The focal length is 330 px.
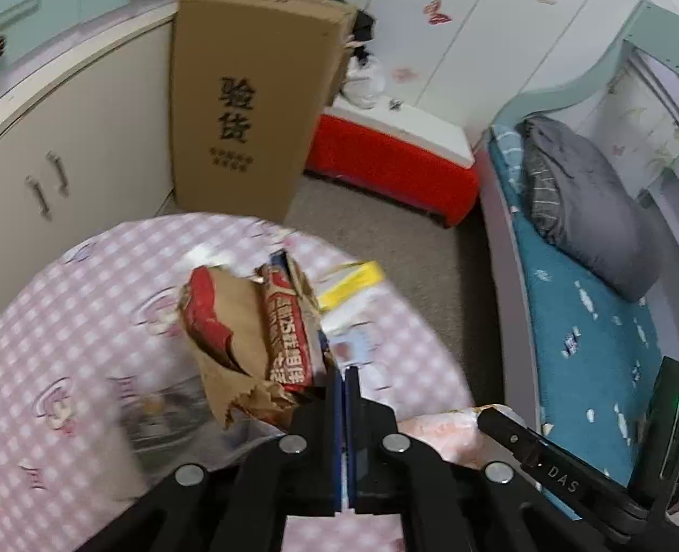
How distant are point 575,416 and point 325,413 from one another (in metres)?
0.99

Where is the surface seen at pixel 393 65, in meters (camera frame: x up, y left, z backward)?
(0.974, -0.244, -1.280)

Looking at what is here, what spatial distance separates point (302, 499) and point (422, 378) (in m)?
0.29

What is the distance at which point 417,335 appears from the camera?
357 millimetres

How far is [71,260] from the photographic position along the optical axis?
0.900 ft

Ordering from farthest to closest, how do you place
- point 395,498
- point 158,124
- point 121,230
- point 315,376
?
point 158,124
point 121,230
point 315,376
point 395,498

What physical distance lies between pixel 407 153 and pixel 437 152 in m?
0.14

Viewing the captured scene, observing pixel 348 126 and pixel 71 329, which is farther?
pixel 348 126

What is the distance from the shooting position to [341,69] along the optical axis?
1073 mm

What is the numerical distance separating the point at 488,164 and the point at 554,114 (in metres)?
0.50

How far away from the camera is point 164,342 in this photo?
27.1 centimetres

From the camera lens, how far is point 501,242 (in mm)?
1146

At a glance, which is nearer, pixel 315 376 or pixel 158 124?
pixel 315 376

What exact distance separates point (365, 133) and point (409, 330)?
106.8cm

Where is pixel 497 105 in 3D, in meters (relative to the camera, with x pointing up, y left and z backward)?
(0.846, -0.770, -1.326)

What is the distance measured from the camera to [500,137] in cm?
135.5

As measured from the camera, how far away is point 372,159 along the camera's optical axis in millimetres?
1316

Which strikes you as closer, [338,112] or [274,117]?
[274,117]

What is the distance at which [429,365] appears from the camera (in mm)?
341

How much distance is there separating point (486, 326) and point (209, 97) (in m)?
1.36

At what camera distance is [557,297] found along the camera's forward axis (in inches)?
37.45

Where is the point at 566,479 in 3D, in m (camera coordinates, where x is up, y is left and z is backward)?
(-0.101, -0.116, -0.113)

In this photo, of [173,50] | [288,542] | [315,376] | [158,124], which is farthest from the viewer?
[158,124]
